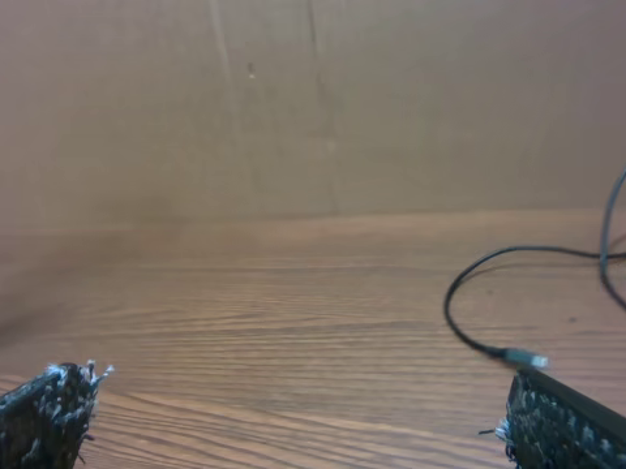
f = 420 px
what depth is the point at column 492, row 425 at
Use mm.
290 millimetres
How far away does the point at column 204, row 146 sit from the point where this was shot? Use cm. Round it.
67 centimetres
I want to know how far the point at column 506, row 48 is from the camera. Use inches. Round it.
20 inches
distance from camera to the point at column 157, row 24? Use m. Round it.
0.60 metres
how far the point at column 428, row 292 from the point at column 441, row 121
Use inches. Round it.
10 inches
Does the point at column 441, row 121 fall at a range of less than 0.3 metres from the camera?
No
